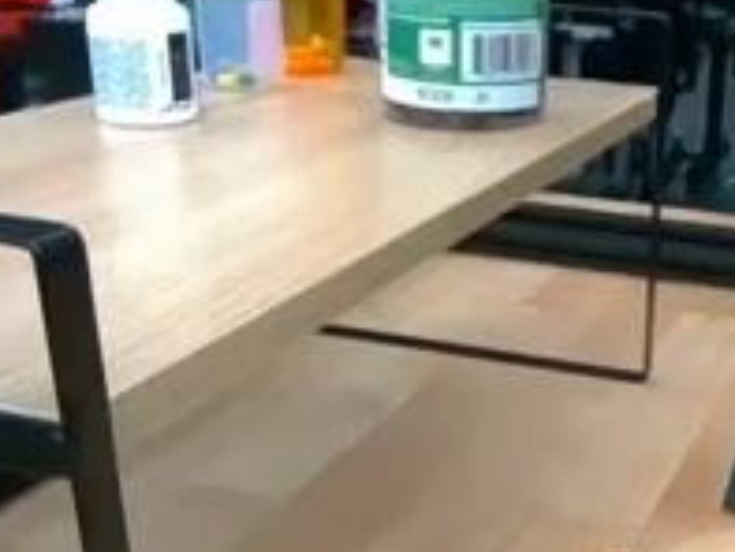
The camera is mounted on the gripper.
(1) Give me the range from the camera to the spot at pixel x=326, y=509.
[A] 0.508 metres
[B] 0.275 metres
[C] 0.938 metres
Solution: A
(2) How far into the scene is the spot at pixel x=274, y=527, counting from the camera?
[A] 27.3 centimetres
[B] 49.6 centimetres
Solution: B
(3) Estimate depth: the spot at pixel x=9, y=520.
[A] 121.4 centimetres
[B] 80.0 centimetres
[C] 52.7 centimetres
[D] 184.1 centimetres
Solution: C
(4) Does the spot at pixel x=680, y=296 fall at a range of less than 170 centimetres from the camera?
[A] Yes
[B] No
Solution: A
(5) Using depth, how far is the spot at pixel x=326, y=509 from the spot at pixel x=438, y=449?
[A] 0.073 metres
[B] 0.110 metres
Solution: A
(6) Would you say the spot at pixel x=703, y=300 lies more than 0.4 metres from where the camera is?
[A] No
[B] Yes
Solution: B
